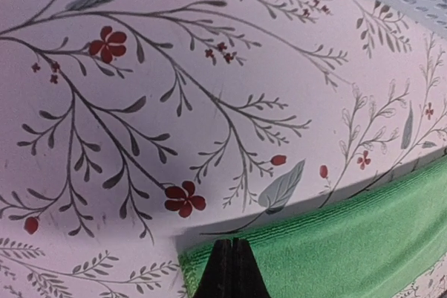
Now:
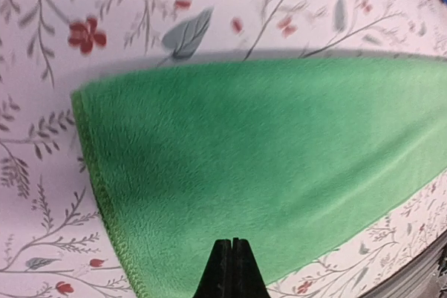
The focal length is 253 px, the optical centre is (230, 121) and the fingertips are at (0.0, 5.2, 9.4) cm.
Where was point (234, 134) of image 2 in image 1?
[310, 264]
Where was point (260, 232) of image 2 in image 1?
out of view
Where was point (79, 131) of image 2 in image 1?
[189, 287]
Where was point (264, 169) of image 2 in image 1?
[327, 279]
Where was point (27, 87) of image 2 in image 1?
[124, 243]
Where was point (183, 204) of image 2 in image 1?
out of view
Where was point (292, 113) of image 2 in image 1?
[357, 237]
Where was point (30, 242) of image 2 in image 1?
out of view
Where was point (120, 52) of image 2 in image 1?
[219, 212]
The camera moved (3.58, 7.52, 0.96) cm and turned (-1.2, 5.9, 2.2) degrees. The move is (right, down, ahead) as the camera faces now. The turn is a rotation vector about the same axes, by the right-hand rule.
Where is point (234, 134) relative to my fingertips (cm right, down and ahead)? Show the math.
Same point in image 1: (310, 264)
Lens distortion: too large to triangulate
Depth ≈ 12.9 cm
Right of the camera = (x - centre x) · depth / focal length = (234 - 230) · 12.9 / 253 = 0.2 cm
Down from the camera = (y - centre y) · depth / focal length = (134 - 121) · 12.9 / 253 = 0.7 cm
From the fingertips = (right, down, depth) - fingertips = (0.2, 0.7, 12.9) - (0.0, 5.2, 9.4) = (0.2, -4.5, 3.5) cm
Would closing now pinch that exact spot? no
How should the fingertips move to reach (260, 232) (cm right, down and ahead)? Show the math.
Same point in image 1: out of view, so can't triangulate
Depth ≈ 14.3 cm
Right of the camera ≈ 1.8 cm
Down from the camera ≈ 6.7 cm
From the fingertips = (right, down, depth) - fingertips = (1.8, 6.7, 14.3) - (0.0, 5.2, 9.4) = (1.8, 1.5, 4.9) cm
Would closing now pinch that exact spot? no
